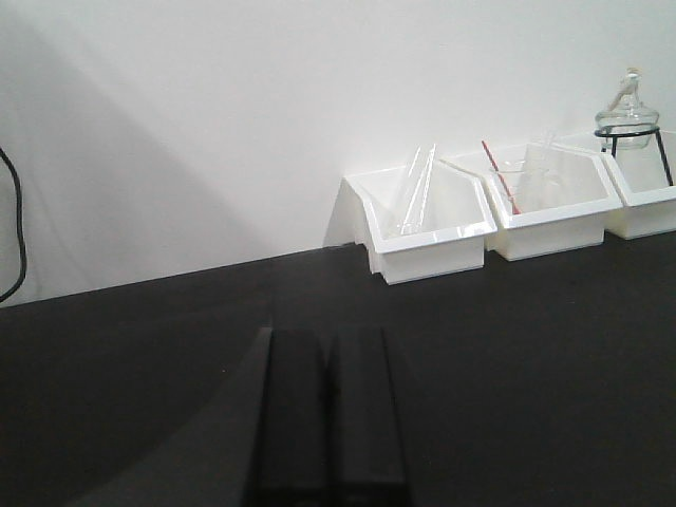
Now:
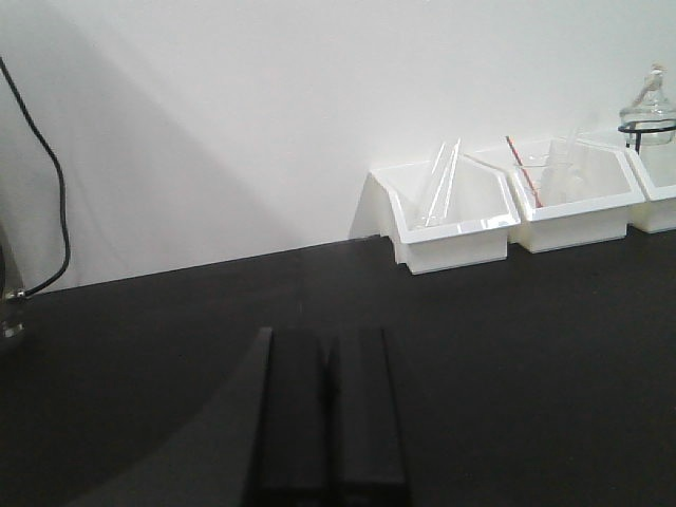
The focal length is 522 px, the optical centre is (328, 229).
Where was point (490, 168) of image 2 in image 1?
[466, 174]
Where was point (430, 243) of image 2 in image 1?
[405, 252]
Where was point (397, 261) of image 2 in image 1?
[372, 270]
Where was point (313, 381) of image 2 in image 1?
on the gripper
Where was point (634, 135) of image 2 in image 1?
[610, 140]
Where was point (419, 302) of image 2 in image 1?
[394, 314]
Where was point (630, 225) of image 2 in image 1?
[607, 231]
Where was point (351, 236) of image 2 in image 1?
[325, 244]
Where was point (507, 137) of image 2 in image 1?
[483, 142]
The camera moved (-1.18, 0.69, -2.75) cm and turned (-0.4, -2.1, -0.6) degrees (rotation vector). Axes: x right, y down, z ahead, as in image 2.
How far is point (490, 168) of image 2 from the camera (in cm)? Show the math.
Same point in image 1: (466, 174)
Lens distortion: small
With the camera's turn undone = (466, 174) rotated by (0.4, 2.1, 0.6) degrees = (487, 171)
Shift in x = 487 − 490 = -3 px, too small to triangulate
Depth ≈ 73.0 cm
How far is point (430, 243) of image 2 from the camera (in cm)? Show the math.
Same point in image 1: (405, 252)
Lens distortion: small
With the camera's turn undone = (405, 252) rotated by (0.4, 2.1, 0.6) degrees = (424, 249)
Shift in x = 424 − 430 = -6 px, too small to triangulate
Depth ≈ 68.4 cm
